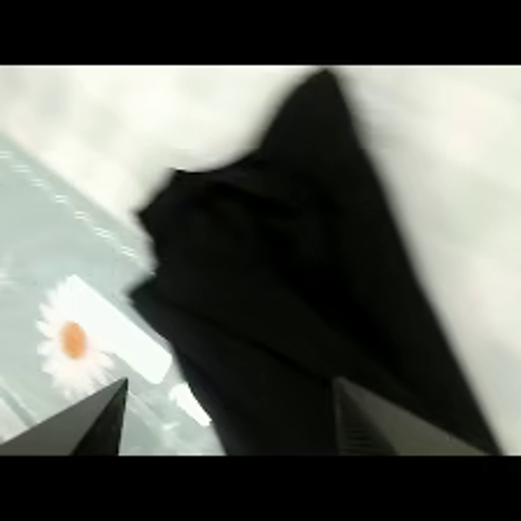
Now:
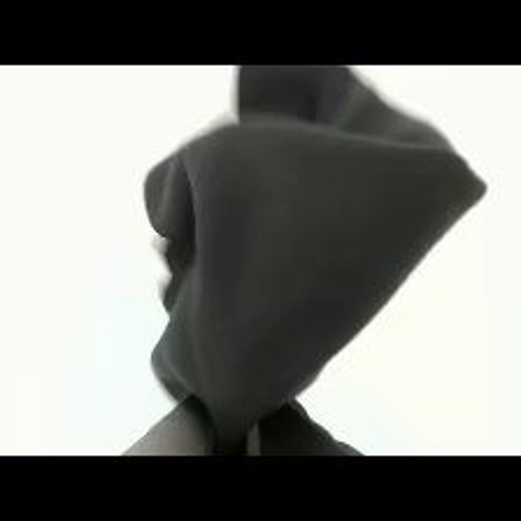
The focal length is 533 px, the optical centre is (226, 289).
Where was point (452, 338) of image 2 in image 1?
[507, 380]
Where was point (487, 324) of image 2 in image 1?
out of view
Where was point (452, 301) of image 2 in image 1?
[509, 340]
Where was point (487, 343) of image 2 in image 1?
out of view
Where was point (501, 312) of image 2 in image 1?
out of view
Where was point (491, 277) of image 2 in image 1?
out of view
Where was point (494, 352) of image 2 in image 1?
out of view
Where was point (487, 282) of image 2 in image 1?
out of view
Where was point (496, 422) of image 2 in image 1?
out of view
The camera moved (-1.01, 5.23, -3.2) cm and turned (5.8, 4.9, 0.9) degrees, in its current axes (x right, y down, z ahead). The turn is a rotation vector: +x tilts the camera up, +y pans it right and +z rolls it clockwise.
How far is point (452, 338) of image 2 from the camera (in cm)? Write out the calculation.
Same point in image 1: (507, 380)
Lens distortion: small
Corrected for the turn = (507, 380) rotated by (-5.8, -4.9, -0.9) degrees = (458, 428)
Disparity in y = 428 - 338 = 90 px
Pixels from centre = 428 - 289 = 139 px
Depth = (focal length * move down - pixels from centre * move ahead) / disparity = (533 * 5.23 - 139 * (-3.2)) / 90 = (2787.59 - (-444.8)) / 90 = 3232.39 / 90 = 35.9 cm
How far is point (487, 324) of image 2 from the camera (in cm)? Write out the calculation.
Same point in image 1: out of view, so can't triangulate
Estimated depth: about 34.8 cm
